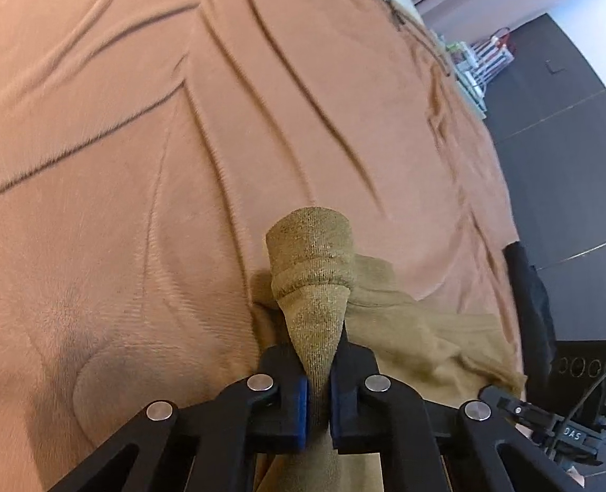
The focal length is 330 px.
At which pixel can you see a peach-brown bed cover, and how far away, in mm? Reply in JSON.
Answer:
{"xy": [101, 106], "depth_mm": 120}

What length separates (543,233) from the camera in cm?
114.2

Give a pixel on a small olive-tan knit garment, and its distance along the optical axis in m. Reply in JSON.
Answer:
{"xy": [396, 333], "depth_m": 0.176}

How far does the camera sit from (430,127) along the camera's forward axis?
0.40m

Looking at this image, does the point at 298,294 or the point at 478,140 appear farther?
the point at 478,140

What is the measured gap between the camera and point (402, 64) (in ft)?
1.35

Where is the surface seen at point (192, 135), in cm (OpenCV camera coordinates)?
(-5.6, -5.5, 15.1)

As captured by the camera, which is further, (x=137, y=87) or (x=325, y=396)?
(x=137, y=87)

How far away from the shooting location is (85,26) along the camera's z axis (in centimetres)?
12.1

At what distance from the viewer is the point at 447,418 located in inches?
2.62

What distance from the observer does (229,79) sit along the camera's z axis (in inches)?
7.27

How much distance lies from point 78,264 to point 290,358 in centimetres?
8.5

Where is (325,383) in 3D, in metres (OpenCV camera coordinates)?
(0.006, 0.040, 0.088)

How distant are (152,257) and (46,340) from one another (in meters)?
0.06

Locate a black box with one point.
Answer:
(582, 369)

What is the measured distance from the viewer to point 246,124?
0.18m

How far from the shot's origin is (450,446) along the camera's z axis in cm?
6.1

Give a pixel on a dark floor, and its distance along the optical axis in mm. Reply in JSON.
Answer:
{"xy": [592, 196], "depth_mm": 964}

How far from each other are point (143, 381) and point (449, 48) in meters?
1.64

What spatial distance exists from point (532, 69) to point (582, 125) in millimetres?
397
